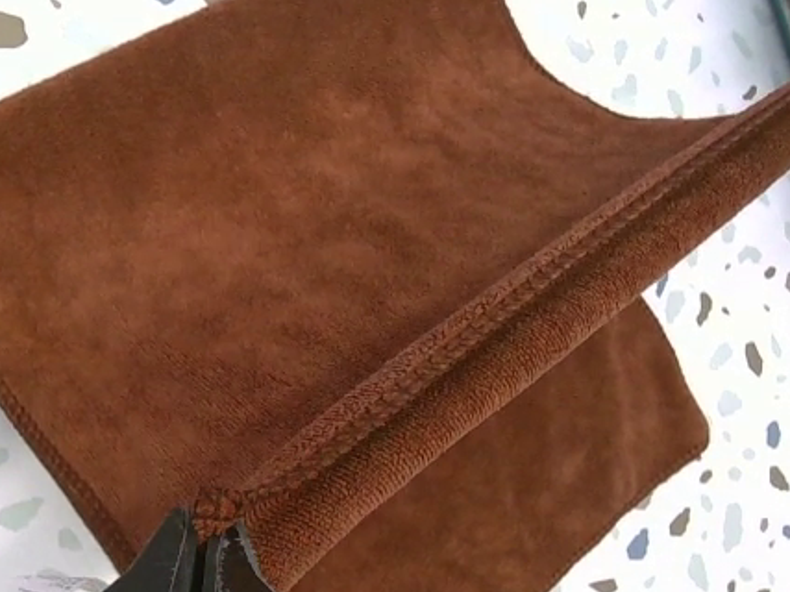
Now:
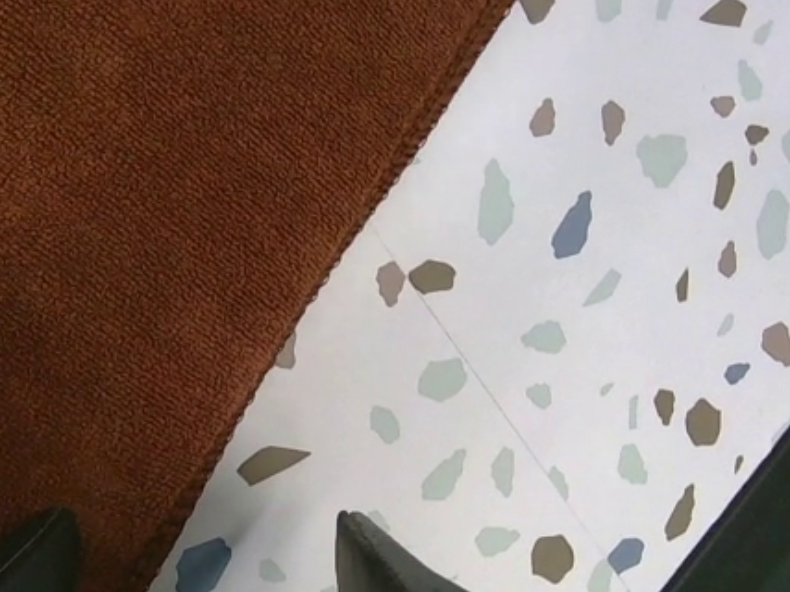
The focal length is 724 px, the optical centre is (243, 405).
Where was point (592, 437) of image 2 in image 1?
out of view
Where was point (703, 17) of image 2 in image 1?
out of view
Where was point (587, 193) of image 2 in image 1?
out of view
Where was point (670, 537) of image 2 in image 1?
out of view
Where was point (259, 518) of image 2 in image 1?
out of view
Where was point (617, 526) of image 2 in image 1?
out of view
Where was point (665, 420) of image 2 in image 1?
out of view
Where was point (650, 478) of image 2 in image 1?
out of view
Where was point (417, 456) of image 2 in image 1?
out of view
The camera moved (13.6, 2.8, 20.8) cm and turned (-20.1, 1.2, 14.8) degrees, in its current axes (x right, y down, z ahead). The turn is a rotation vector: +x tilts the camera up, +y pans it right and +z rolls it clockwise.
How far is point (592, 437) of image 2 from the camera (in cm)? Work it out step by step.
Same point in image 1: out of view, so can't triangulate
Depth by eye ≈ 21.3 cm
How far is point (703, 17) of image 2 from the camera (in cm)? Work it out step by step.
Same point in image 1: out of view, so can't triangulate
Depth by eye ≈ 19.9 cm
